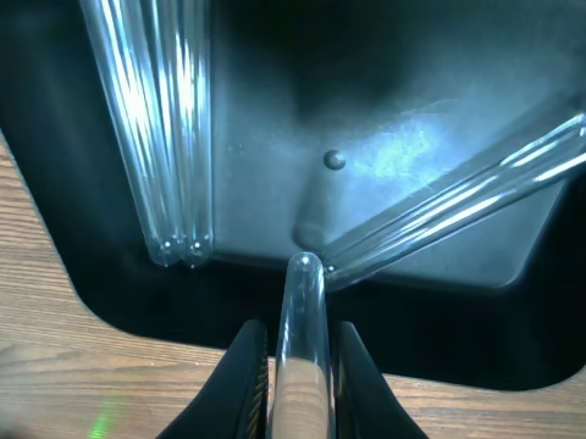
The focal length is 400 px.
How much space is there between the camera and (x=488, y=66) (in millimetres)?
120

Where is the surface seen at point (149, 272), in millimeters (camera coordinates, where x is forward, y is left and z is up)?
(176, 63, -23)

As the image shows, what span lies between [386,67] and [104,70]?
0.307 ft

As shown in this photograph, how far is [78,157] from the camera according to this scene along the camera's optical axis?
0.451 feet

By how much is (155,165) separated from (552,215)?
0.150 metres

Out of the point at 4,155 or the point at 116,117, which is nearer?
the point at 116,117

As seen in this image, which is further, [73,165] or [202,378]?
[202,378]

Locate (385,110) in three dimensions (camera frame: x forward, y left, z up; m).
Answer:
(0.133, -0.031, 0.036)

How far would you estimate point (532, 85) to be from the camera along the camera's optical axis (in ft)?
0.396

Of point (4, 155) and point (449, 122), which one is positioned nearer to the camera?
point (449, 122)

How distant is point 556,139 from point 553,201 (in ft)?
0.083

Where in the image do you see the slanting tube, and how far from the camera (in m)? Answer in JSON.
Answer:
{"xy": [463, 183], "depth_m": 0.143}

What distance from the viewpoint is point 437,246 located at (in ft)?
0.524

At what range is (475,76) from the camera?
0.400 ft

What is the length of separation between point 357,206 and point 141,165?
0.086 meters

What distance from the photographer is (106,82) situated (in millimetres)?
138

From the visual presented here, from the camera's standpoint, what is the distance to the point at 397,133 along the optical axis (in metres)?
0.137

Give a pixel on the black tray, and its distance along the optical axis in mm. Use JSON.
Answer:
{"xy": [425, 329], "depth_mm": 153}

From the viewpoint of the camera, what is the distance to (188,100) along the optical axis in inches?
5.57
